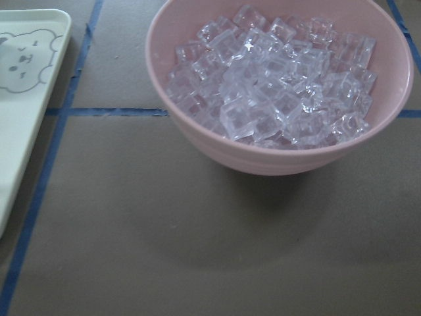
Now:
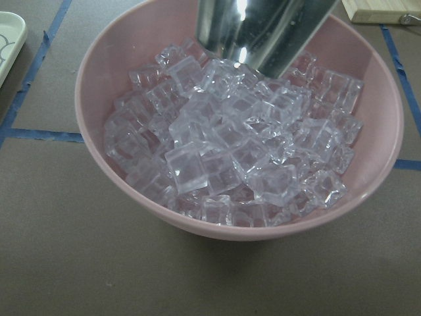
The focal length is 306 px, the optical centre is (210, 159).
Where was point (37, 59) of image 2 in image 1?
[83, 48]
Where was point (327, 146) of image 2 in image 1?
[348, 96]
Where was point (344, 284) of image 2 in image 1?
[370, 214]
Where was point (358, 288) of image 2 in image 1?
[383, 216]
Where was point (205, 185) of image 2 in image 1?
[251, 133]
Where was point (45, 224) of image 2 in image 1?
[114, 181]
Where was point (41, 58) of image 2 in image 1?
[86, 47]
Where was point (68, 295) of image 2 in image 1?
[141, 234]
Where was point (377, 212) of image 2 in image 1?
[394, 155]
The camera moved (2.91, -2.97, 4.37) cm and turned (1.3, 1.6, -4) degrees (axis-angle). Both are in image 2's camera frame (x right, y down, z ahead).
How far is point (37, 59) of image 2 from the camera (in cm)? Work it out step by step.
In image 1: (83, 48)
Lens distortion: small
Without the rotation = (83, 48) rotated by (-1.3, -1.6, 4) degrees = (82, 46)
Shift in x = 82 − 37 = 45 px
Pixels from centre = 82 − 210 = -128 px
Depth = (focal length × move right − pixels from centre × move ahead) ÷ shift = (306 × 2.91 − (-128) × 4.37) ÷ 45 = (890.46 − (-559.36)) ÷ 45 = 1449.82 ÷ 45 = 32.2 cm
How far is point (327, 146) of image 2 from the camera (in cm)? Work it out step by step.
In image 1: (348, 96)
Lens distortion: small
Without the rotation = (348, 96) rotated by (-1.3, -1.6, 4) degrees = (341, 113)
Shift in y = 113 − 146 = -33 px
Pixels from centre = 113 − 159 = -46 px
Depth = (focal length × move down − pixels from centre × move ahead) ÷ shift = (306 × (-2.97) − (-46) × 4.37) ÷ (-33) = (-908.82 − (-201.02)) ÷ (-33) = -707.8 ÷ (-33) = 21.4 cm
